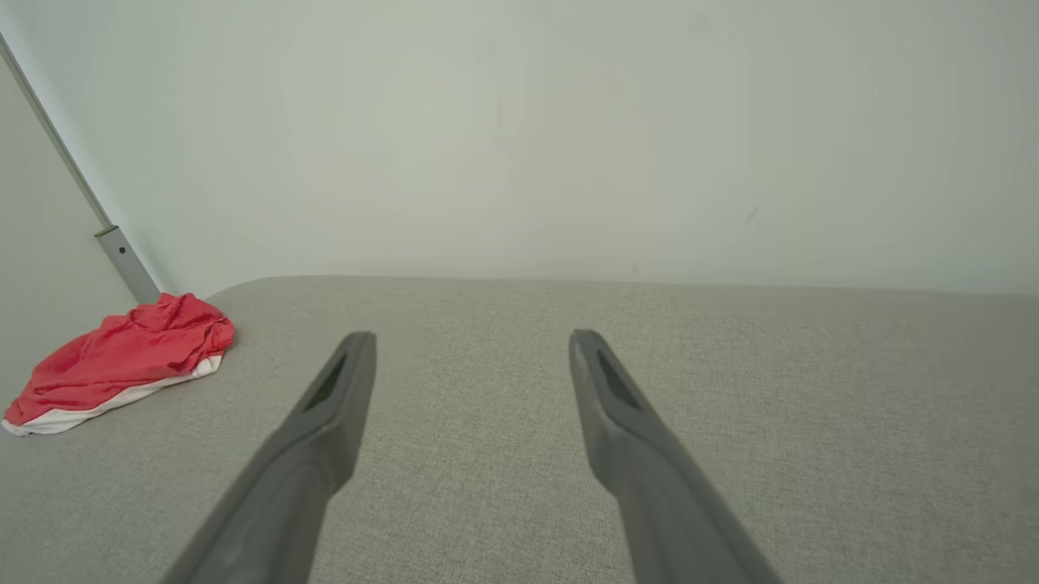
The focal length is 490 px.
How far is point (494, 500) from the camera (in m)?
0.25
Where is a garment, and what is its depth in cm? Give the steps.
Pixel: (122, 363)
Endpoints: (12, 402), (227, 317)
Span in pixels = √((227 - 12)² + (402 - 317)²) = 231 px
Physical span ≈ 21.0 cm
Distance = focal length · physical span / span in pixels = 490 · 21.0 / 231 = 44.5 cm
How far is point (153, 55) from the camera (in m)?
0.68
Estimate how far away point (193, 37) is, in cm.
64.2
